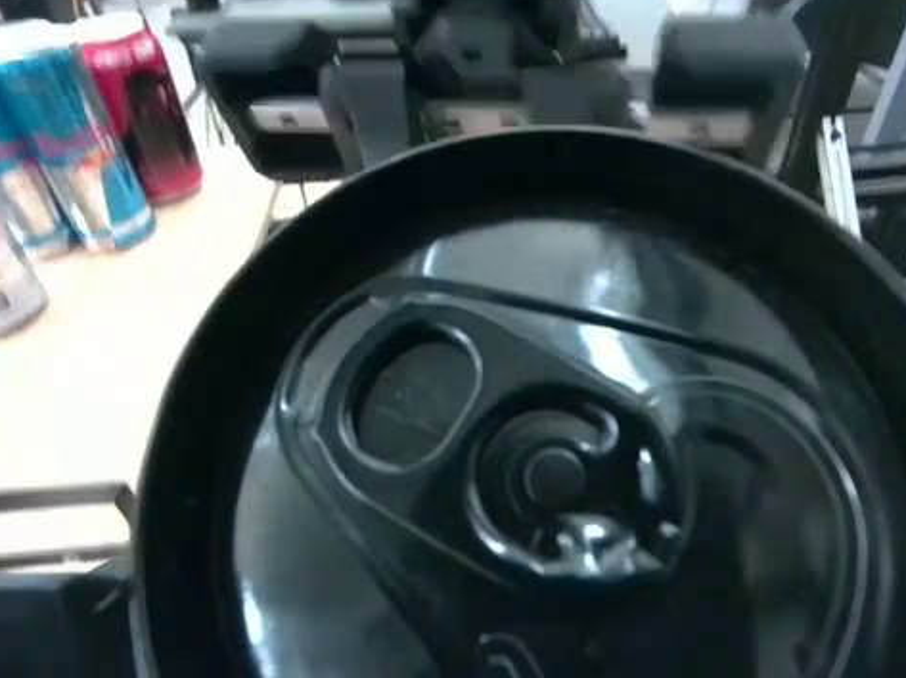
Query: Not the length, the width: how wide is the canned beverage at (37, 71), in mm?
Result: about 46 mm
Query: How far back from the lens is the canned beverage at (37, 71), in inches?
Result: about 13.9 in
